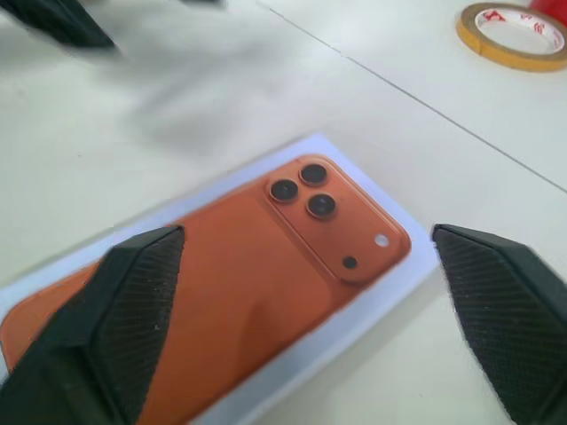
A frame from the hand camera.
(1) Which one's nearer, point (548,408) or point (311,330)?
Solution: Point (548,408)
(2) Which is at a greater distance from the camera, point (216,164) or point (474,43)?
Solution: Point (474,43)
(3) What's the depth of point (531,271) in this frame? Round it.
Solution: 3 inches
(4) depth of point (415,90)
Round it.
Solution: 12 inches
(5) Estimate depth: point (377,268). Round it.
Solution: 7 inches
(6) So how far is point (474,43) from point (531,271)? Round it.
Solution: 14 inches
